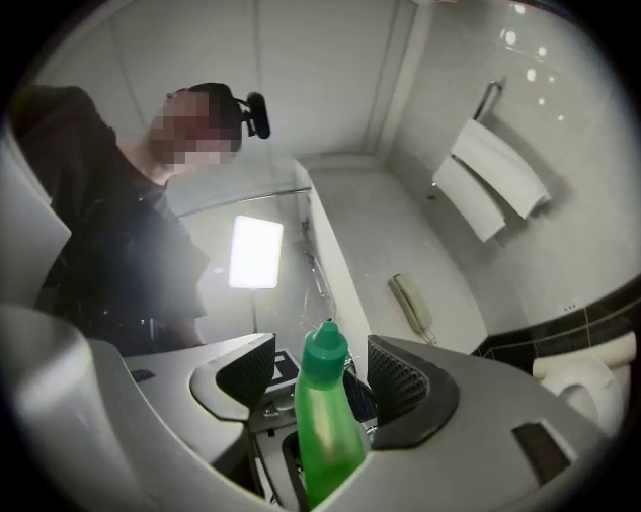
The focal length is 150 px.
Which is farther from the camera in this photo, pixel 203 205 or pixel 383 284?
pixel 203 205

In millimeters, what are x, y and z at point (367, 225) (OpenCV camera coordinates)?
(219, -146, 695)

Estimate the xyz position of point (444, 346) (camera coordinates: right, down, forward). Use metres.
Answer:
(0.470, 0.347, 0.437)

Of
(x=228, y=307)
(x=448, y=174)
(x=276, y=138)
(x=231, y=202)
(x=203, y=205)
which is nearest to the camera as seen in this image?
(x=448, y=174)

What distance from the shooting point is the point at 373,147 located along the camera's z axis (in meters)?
0.910

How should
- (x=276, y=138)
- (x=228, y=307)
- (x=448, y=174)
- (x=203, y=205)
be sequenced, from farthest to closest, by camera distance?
1. (x=228, y=307)
2. (x=203, y=205)
3. (x=276, y=138)
4. (x=448, y=174)

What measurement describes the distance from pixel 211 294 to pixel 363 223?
1.283 m

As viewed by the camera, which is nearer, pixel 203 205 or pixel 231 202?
pixel 231 202

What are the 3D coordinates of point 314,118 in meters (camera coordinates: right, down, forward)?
(-0.037, -0.762, 0.683)

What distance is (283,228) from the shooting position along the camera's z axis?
1.339 meters

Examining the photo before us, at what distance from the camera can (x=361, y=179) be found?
88.3 centimetres

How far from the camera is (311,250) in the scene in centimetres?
122.4

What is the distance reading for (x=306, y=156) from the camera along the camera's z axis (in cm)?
88.1

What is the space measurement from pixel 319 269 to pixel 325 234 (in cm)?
37.9

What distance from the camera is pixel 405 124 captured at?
67.7 centimetres

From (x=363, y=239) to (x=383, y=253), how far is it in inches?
4.19

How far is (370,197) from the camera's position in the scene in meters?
0.799

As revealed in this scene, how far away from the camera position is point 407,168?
793 mm

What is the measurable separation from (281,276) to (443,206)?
1.117 meters

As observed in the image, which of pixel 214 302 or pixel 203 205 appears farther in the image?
pixel 214 302

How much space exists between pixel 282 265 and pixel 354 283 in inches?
29.71

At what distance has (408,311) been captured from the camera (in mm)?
476

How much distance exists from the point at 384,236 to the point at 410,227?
18.5cm
